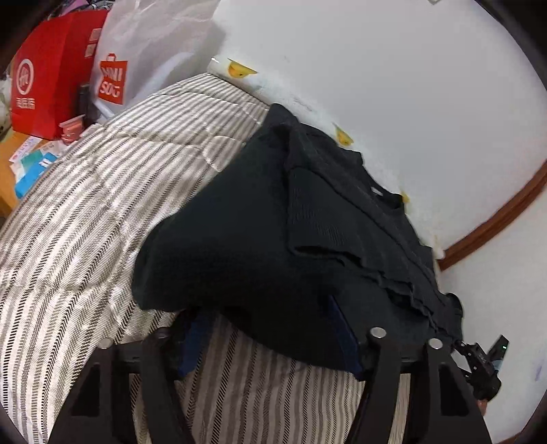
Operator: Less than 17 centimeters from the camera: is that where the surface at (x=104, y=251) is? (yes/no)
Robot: yes
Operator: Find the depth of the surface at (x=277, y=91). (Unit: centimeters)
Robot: The depth is 32.2 centimeters.
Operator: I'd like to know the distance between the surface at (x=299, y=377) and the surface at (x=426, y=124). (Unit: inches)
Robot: About 22.0 inches, straight-line.
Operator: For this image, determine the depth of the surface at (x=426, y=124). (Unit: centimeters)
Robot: Around 34.7 centimeters.
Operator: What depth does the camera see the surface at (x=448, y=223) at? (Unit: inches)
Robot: It's roughly 21.1 inches from the lens.
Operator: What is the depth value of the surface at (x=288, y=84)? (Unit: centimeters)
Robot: Estimated at 34.3 centimeters.
